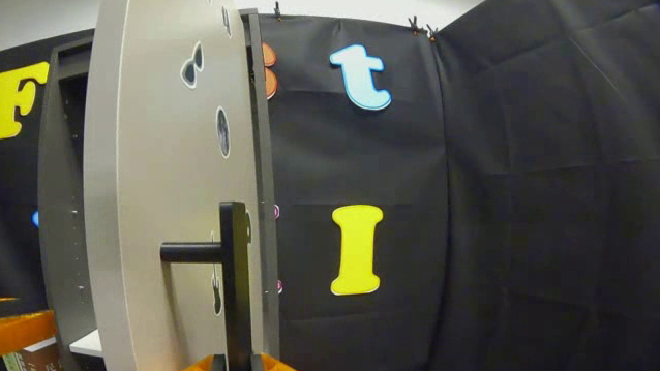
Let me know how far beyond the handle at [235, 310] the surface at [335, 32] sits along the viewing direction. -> about 100.7 centimetres
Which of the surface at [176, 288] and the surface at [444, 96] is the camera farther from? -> the surface at [444, 96]
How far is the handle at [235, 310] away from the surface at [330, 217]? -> about 91.1 centimetres
